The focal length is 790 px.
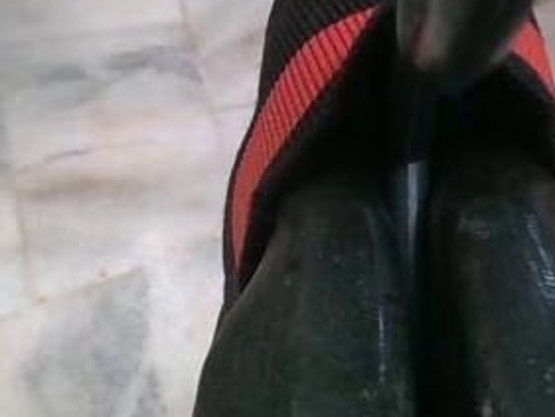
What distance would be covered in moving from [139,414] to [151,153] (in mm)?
332

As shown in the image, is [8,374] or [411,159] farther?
[8,374]

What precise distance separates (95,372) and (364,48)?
0.86 metres

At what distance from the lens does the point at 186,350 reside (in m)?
0.90

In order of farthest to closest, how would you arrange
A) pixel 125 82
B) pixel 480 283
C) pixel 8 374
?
pixel 125 82 → pixel 8 374 → pixel 480 283

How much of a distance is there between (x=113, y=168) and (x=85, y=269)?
0.14 m

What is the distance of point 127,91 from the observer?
1089mm

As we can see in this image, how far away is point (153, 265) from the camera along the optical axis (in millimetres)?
952

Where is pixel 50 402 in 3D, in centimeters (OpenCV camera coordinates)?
(-23.9, 20.3, 87.8)

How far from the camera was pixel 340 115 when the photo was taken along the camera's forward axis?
74 mm

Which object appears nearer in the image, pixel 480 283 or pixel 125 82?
pixel 480 283

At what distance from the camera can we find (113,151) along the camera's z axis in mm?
1039

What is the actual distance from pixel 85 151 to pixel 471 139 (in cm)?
100.4

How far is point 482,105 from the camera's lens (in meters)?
0.08

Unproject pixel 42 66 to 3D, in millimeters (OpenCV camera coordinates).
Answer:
(-330, -201, 1122)

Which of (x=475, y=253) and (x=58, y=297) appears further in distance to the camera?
(x=58, y=297)

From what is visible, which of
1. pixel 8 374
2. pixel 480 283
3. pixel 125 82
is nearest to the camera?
pixel 480 283

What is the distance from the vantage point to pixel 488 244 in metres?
0.07

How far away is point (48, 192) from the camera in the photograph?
1.01 meters

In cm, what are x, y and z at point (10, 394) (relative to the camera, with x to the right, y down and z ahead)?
(-28.3, 19.6, 88.6)

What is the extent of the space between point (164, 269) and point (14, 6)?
514 millimetres

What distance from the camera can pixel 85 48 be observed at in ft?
3.73

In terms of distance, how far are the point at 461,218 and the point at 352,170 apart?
12 mm
